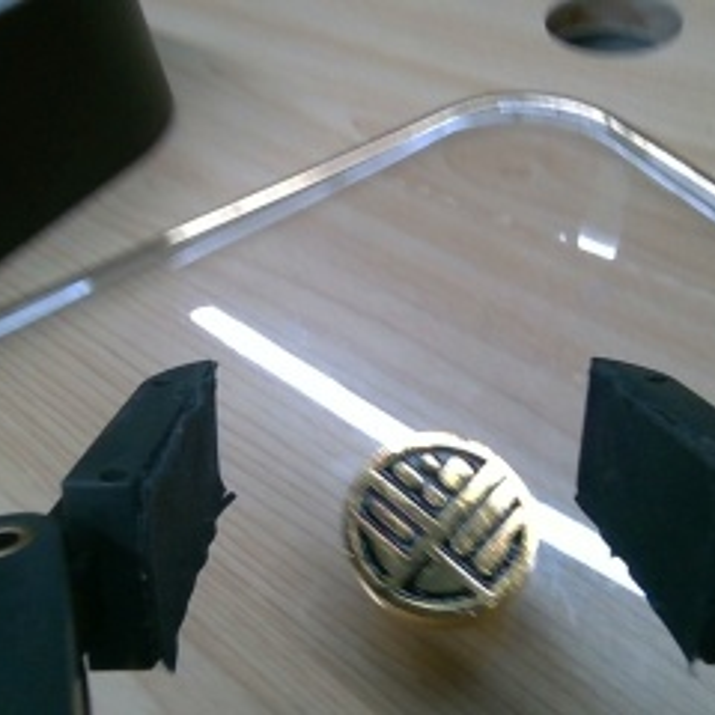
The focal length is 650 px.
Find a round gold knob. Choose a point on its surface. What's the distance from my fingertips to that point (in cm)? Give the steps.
Where the fingertips would meet: pixel (395, 395), depth ~ 11.2 cm
Round gold knob: pixel (439, 522), depth ~ 10.9 cm
Forward = object depth - fingertip depth = 10.9 - 11.2 = -0.3 cm
Right of the fingertips ~ 0.7 cm
Down from the fingertips ~ 2.1 cm
Straight-line distance = sqrt(forward**2 + right**2 + down**2) = sqrt((-0.3)**2 + 0.7**2 + 2.1**2) = 2.2 cm
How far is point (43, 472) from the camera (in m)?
0.16
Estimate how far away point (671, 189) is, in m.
0.19
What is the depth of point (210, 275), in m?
0.19
